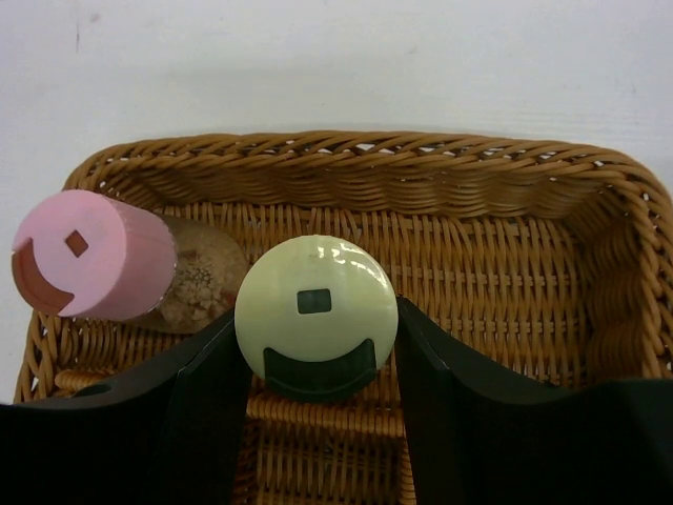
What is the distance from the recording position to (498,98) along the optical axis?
0.255 metres

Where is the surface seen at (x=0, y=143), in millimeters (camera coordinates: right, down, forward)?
(-252, -84, 305)

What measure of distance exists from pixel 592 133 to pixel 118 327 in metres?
0.299

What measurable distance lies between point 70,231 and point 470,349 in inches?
5.48

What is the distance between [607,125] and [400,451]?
0.221 meters

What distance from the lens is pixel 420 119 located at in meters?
0.260

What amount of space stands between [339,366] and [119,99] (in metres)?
0.285

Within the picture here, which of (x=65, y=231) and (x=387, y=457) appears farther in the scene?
(x=387, y=457)

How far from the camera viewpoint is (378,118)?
10.40 inches

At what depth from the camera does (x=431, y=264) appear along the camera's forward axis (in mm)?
231

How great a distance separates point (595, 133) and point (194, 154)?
0.753 ft

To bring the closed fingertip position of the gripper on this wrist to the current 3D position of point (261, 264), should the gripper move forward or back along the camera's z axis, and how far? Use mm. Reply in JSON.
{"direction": "back", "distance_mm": 35}

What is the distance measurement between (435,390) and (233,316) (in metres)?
0.064

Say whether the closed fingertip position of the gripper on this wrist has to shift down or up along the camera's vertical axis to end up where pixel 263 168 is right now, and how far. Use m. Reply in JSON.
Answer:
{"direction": "up", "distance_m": 0.063}

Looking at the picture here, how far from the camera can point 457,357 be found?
0.298ft

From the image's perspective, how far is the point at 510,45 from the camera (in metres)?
0.261

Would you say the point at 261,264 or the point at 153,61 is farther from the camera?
the point at 153,61

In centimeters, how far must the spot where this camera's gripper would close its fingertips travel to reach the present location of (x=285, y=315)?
4.1

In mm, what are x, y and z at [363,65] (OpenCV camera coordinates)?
(17, -126, 274)

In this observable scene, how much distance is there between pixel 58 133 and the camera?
299mm

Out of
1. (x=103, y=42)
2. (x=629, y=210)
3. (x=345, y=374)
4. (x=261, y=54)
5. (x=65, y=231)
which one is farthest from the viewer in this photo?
(x=103, y=42)

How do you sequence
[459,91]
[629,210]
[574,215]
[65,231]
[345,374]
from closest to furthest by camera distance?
[345,374] → [65,231] → [629,210] → [574,215] → [459,91]

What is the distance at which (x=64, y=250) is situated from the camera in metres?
0.145

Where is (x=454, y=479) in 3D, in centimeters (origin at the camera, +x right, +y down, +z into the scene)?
(2.1, 4.0, 7.4)

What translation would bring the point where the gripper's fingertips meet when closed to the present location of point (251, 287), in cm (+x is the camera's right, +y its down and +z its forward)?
(-1.8, -1.1, -3.7)

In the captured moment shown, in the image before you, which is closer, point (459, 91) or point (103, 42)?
point (459, 91)

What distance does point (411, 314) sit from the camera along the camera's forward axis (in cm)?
12.5
